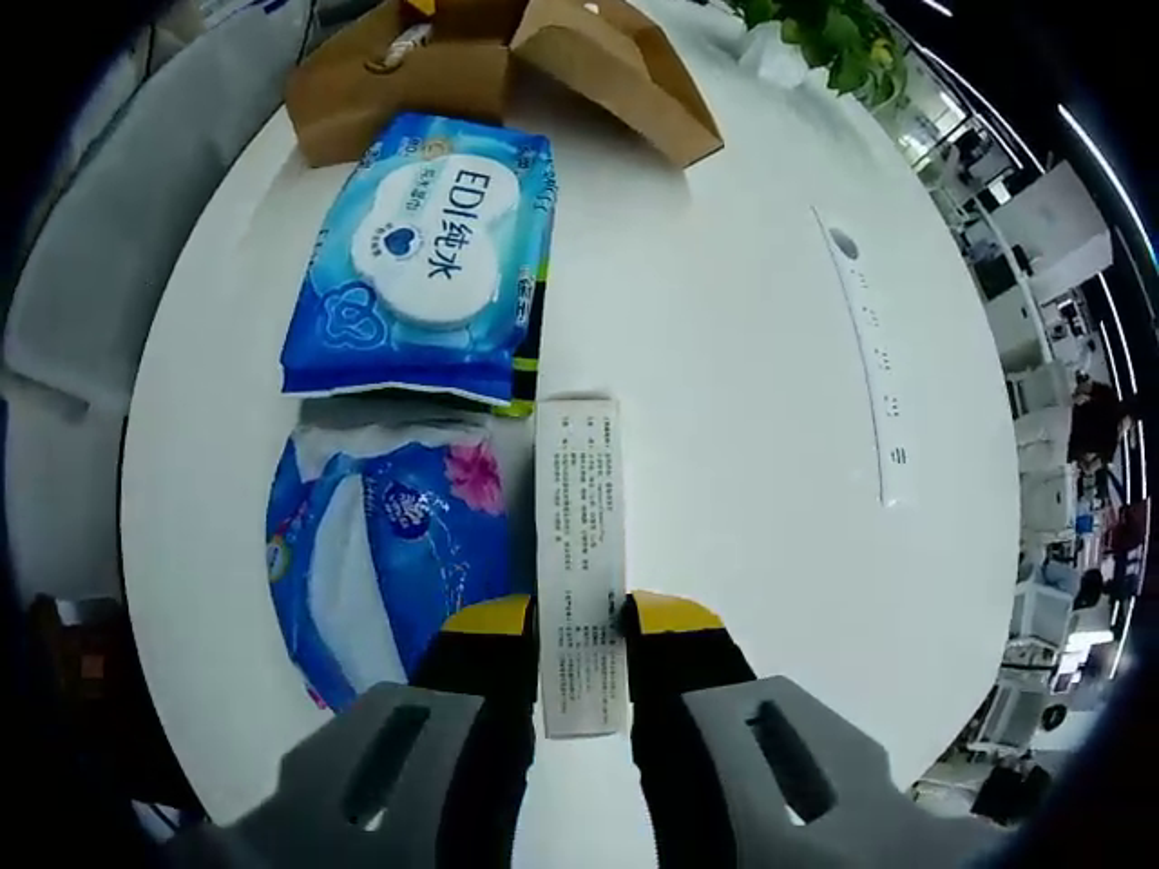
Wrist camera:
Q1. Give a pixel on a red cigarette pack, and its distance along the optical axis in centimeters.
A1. Red cigarette pack not found

Q2. Give a pixel on a blue tissue pack, and its distance along the optical axis in centimeters.
A2. <372, 553>, 10.5 cm

